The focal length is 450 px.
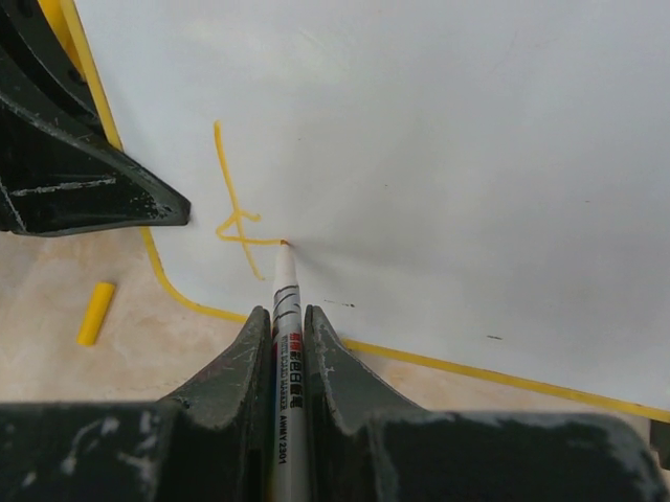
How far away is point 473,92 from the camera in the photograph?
141 millimetres

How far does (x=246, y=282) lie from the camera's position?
22.6 centimetres

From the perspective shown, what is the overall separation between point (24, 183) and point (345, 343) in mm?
172

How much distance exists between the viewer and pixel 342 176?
6.78 inches

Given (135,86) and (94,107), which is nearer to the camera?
(135,86)

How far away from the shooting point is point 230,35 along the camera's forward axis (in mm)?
152

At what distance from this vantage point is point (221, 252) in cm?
21.9

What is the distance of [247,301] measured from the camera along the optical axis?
0.235m

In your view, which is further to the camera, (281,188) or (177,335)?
(177,335)

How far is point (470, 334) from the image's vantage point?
0.661ft

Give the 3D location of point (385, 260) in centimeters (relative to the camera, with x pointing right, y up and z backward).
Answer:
(2.1, -0.4, -19.1)

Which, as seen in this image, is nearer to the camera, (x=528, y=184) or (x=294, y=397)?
(x=294, y=397)

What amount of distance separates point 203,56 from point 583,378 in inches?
7.86

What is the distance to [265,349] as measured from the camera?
0.105 meters

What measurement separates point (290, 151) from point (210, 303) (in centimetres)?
11.3

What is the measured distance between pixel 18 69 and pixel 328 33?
0.135 m

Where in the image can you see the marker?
(288, 356)

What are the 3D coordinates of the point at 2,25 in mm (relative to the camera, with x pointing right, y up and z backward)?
(-139, 94, -178)
